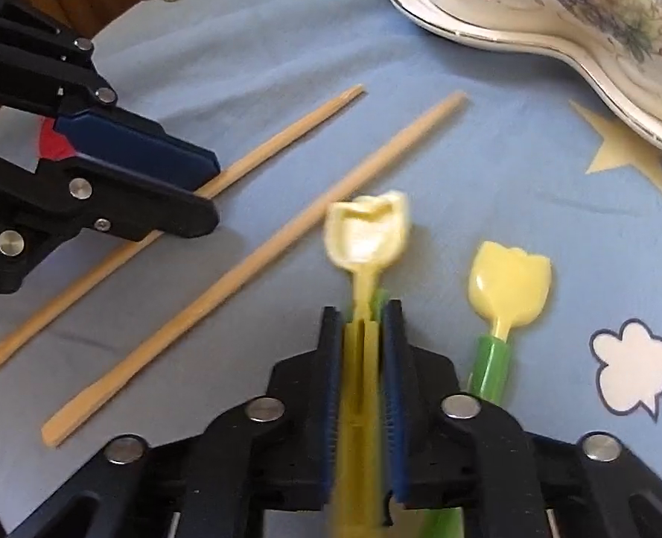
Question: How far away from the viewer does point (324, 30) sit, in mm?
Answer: 183

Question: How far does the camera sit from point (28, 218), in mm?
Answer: 98

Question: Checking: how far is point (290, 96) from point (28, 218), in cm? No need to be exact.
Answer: 11

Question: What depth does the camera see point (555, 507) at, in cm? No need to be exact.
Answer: 7

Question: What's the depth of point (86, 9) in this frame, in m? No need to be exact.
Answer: 0.34

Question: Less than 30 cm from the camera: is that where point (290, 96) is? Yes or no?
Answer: Yes.

